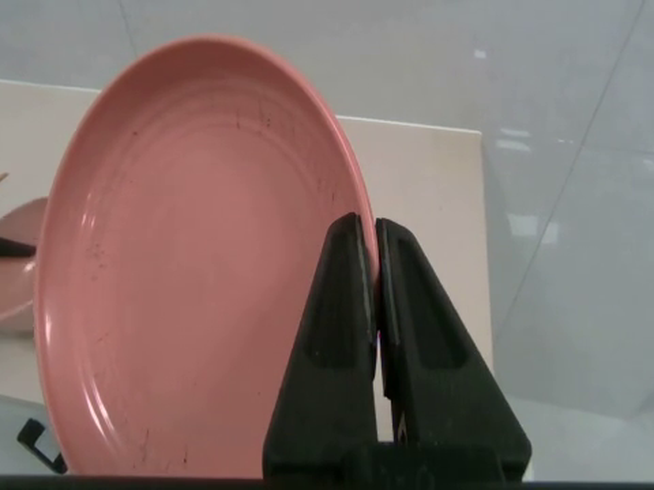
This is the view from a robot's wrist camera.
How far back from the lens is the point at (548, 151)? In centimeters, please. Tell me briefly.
Estimated at 70.5 cm.
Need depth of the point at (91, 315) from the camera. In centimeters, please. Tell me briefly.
Roughly 21.1 cm.
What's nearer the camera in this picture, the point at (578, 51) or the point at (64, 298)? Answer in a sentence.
I'd say the point at (64, 298).
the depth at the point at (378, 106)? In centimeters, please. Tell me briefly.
Close to 73.7 cm.
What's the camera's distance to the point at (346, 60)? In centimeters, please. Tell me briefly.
Roughly 70.0 cm.
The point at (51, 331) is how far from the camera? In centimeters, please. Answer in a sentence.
The camera is 20.6 cm from the point at (51, 331).
